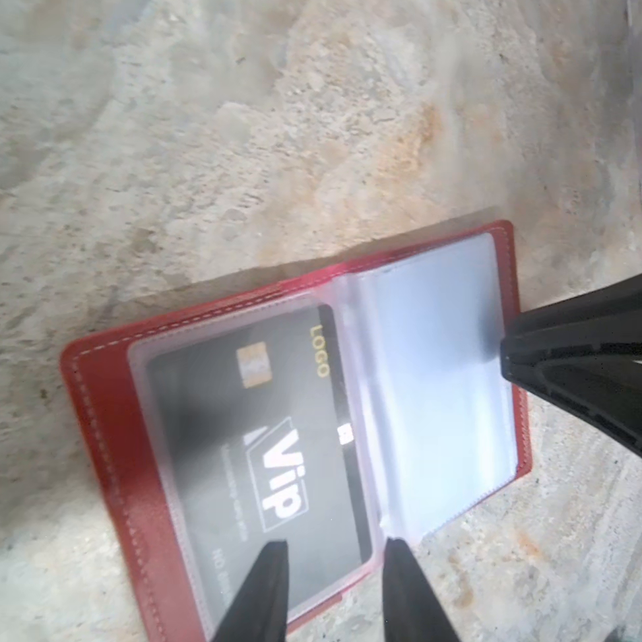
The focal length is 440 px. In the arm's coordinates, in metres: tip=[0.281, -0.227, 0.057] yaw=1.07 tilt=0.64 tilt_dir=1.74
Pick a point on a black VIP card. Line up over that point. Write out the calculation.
Black VIP card: at (272, 456)
Spot straight below the gripper: (255, 474)
Error right in the picture: about 0.005 m
Error up in the picture: about 0.004 m
Picture right, in the arm's axes = (cos(yaw), sin(yaw)) = (cos(1.07), sin(1.07)) = (0.480, 0.877)
Picture up, in the arm's axes = (-sin(yaw), cos(yaw)) = (-0.877, 0.480)
Move = error right * picture right + error up * picture up = 0.005 * (0.480, 0.877) + 0.004 * (-0.877, 0.480) = (-0.001, 0.006) m
Target = tip + move = (0.281, -0.227) + (-0.001, 0.006) = (0.280, -0.221) m
Distance to move = sqrt((-0.001)^2 + 0.006^2) = 0.006 m
Already lined up (within 0.02 m)? 0.006 < 0.02, so yes
